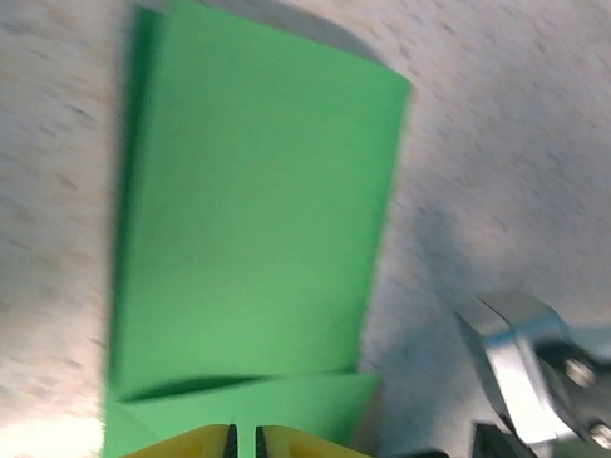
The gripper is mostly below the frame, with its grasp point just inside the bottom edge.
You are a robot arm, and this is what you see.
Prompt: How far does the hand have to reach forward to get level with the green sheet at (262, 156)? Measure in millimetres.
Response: 71 mm

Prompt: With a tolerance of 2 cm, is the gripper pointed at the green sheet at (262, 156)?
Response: no

